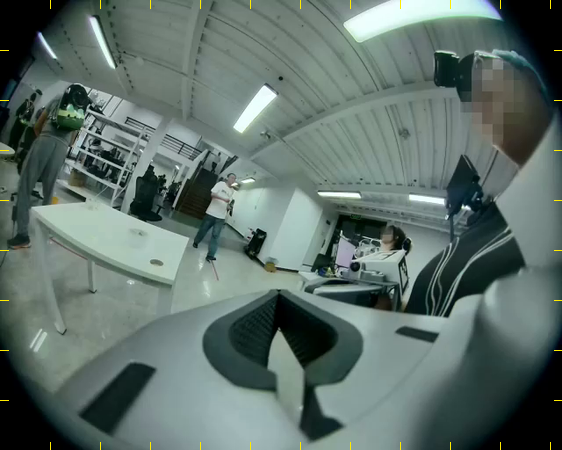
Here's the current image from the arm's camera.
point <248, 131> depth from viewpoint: 2.26 m
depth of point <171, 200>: 4.31 m
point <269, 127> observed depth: 1.87 m
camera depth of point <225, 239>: 3.19 m
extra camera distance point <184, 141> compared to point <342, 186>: 2.47 m
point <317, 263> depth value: 1.33 m
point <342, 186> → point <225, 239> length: 3.12 m
